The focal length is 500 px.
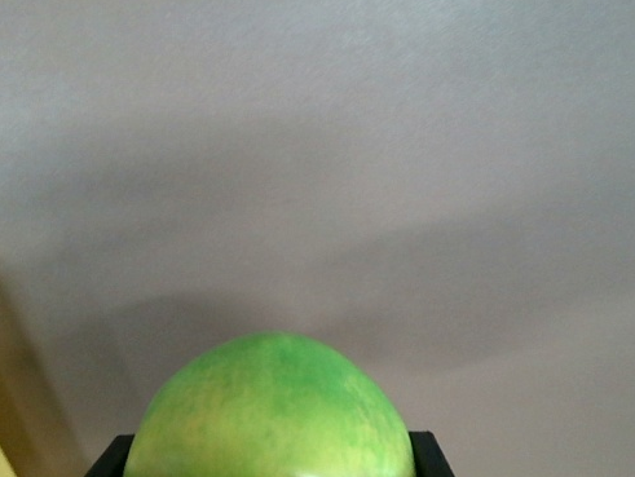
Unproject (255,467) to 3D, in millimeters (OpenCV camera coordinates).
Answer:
(-14, 50, 106)

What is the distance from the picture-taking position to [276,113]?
0.219 m

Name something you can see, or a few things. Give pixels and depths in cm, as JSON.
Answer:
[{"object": "apple", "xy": [268, 449], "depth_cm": 10.8}]

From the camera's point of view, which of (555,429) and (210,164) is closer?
(210,164)

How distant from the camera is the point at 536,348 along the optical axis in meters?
0.264

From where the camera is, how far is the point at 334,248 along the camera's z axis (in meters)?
0.239

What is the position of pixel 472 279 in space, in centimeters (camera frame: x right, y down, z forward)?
(7.7, 2.1, 24.9)

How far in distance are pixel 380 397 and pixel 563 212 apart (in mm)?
157

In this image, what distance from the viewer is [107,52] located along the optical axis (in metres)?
0.207

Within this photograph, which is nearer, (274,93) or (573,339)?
(274,93)

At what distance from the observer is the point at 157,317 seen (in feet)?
0.795

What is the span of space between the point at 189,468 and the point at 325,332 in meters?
0.148

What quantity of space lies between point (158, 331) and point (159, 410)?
12.9cm

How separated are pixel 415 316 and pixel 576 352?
0.092 meters

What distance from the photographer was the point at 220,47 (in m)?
0.210

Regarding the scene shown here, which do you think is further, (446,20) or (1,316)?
(1,316)

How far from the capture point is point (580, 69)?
0.223m

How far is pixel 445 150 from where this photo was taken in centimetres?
22.9
